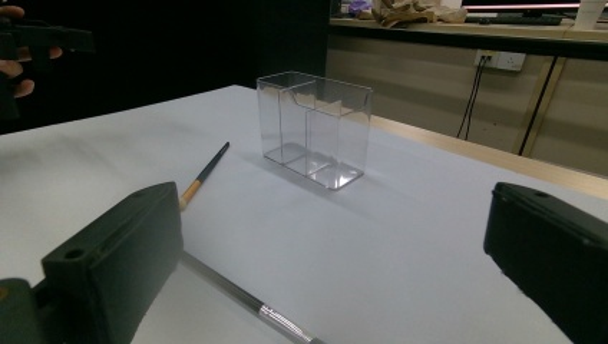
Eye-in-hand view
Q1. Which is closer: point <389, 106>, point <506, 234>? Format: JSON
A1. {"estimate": "point <506, 234>"}

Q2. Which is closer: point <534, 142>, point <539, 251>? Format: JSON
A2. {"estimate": "point <539, 251>"}

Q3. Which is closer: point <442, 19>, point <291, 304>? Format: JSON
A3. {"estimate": "point <291, 304>"}

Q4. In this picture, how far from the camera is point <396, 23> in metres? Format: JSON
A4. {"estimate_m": 1.39}

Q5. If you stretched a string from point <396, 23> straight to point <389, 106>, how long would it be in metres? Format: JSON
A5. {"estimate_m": 0.41}

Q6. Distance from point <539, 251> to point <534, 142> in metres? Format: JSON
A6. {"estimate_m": 1.52}

